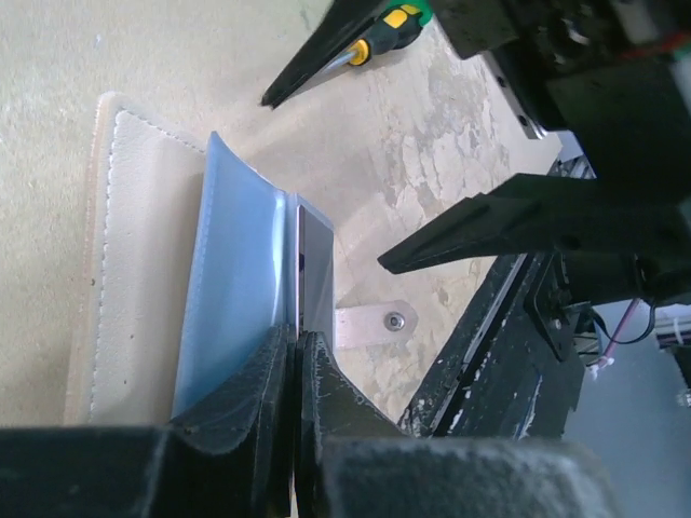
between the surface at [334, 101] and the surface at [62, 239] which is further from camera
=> The surface at [334, 101] is further away.
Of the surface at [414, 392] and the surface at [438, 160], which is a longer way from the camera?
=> I think the surface at [438, 160].
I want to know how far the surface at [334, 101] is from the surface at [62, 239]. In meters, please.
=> I'd say 0.194 m.
